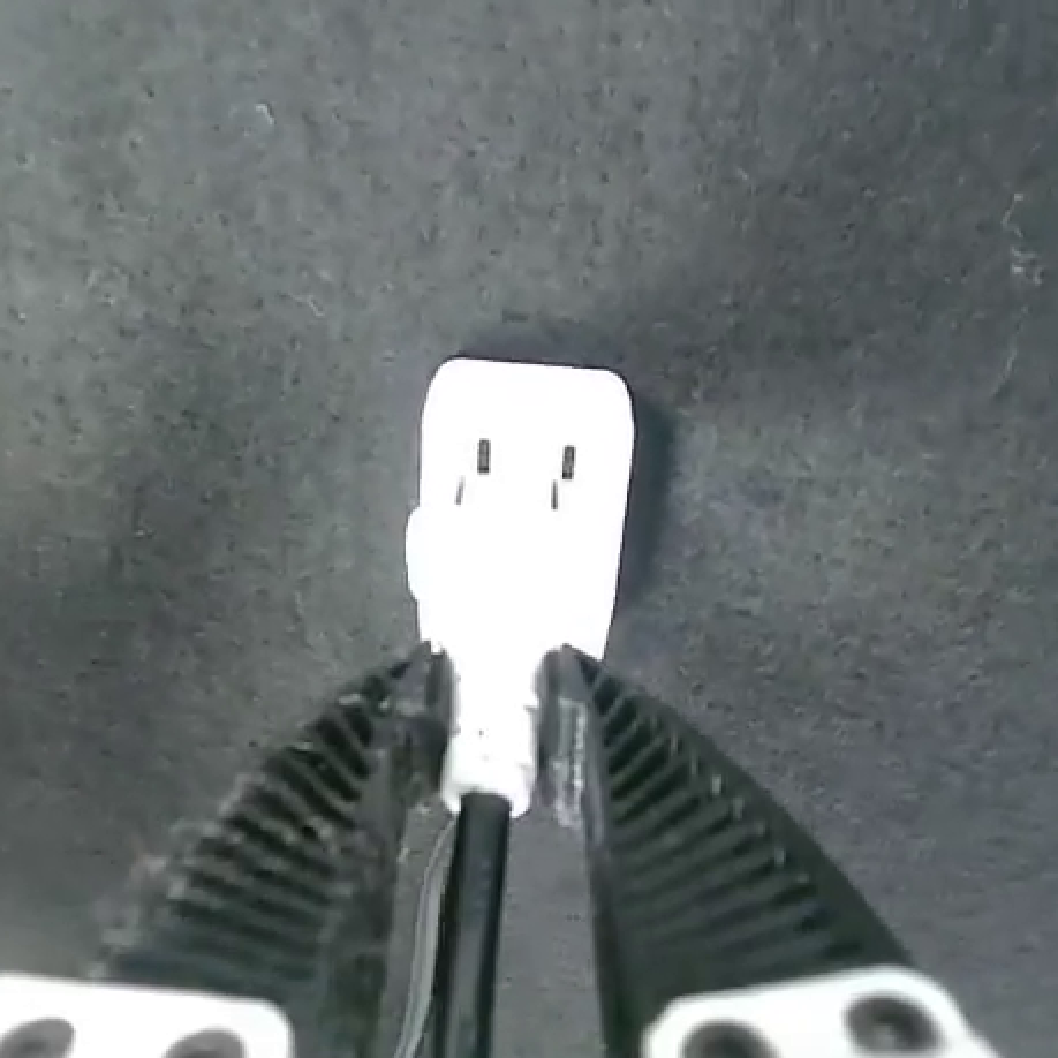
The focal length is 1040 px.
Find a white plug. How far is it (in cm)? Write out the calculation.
Position in the image: (529, 443)
Edges: (409, 574), (615, 599)
Size in pixels = sqrt((615 - 409)^2 + (599 - 574)^2) = 208 px
True size: about 2.9 cm
Depth = focal length * true size / size in pixels = 1040 * 2.9 / 208 = 14.5 cm
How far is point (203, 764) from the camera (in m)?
0.200
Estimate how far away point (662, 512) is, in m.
0.170
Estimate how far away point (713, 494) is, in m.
0.168
